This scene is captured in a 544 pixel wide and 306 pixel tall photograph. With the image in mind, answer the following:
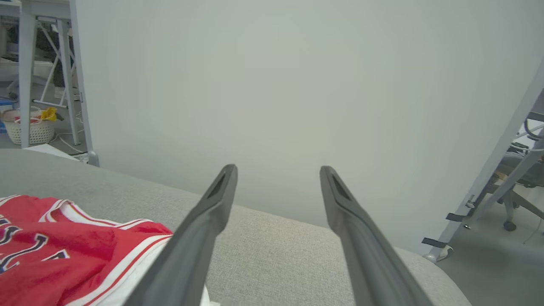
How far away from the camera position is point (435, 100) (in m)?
0.45

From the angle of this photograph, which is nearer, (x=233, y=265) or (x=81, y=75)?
(x=233, y=265)

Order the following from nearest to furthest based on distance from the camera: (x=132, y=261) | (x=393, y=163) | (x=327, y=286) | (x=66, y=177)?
(x=132, y=261)
(x=327, y=286)
(x=66, y=177)
(x=393, y=163)

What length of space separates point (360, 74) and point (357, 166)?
0.23 metres

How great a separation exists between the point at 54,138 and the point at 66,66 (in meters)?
0.47

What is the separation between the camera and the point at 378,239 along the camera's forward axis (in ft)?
0.22

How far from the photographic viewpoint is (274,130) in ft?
1.83

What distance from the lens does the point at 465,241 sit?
3.782ft

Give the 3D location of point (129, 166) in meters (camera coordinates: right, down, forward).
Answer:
(-0.506, 0.051, 0.732)

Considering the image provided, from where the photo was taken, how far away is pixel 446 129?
1.511 feet

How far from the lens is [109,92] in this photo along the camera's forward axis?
650 mm

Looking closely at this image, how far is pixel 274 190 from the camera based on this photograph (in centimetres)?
61.8

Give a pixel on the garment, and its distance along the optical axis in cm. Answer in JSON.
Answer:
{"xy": [63, 250], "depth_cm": 22.3}

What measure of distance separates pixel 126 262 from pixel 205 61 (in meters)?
0.48

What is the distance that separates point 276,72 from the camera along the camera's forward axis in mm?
507

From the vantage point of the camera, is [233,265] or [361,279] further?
[233,265]

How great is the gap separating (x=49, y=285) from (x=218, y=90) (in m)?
0.48

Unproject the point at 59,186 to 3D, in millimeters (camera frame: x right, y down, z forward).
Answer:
(-395, 64, 372)

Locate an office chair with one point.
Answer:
[524, 181]
